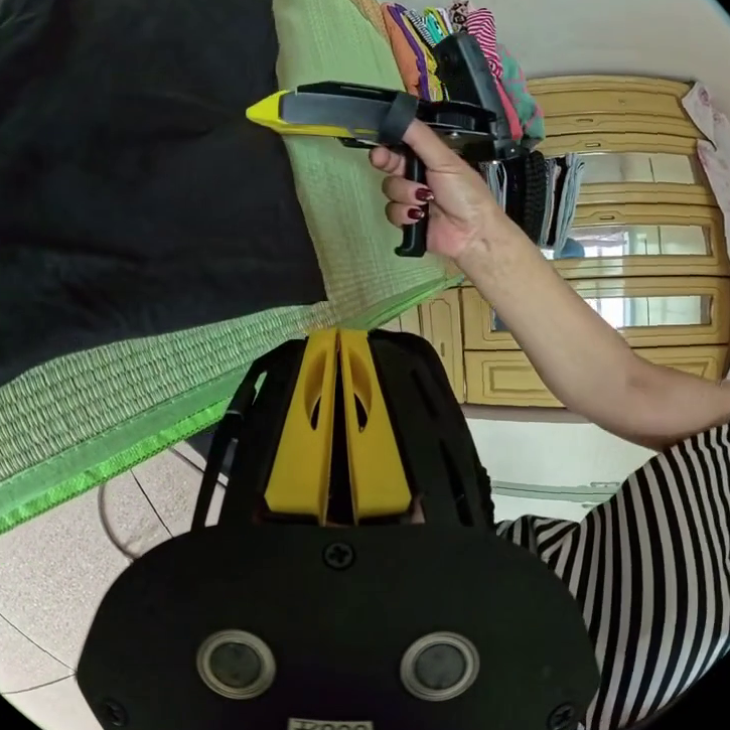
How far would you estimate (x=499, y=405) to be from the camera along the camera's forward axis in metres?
1.392

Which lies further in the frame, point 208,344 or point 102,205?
point 208,344

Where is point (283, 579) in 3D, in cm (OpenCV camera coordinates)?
(-1.5, 4.2, 4.5)

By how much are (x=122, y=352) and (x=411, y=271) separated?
0.397 metres

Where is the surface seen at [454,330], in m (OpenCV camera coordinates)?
(0.439, -0.161, 1.349)

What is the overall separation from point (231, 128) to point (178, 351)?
0.151m

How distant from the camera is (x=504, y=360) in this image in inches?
50.68

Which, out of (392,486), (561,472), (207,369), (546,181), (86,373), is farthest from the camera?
(561,472)

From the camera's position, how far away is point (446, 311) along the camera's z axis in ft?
4.368

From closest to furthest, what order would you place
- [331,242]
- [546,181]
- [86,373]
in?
[86,373] → [331,242] → [546,181]

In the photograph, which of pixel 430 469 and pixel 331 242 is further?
pixel 331 242

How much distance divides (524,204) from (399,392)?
1.027 m

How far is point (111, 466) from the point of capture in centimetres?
10.5

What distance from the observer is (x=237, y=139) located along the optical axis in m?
0.139

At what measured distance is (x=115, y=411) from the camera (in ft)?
0.358

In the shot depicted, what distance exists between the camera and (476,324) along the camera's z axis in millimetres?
1284

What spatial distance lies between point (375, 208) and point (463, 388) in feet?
4.109

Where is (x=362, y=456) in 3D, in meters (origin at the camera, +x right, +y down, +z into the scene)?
(0.000, 0.025, 0.075)

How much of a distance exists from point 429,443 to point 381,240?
1.058ft

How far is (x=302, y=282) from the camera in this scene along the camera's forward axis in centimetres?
21.2

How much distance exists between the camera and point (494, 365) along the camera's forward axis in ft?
4.322

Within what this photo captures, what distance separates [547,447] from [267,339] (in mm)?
1525

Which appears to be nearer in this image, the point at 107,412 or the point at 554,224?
the point at 107,412
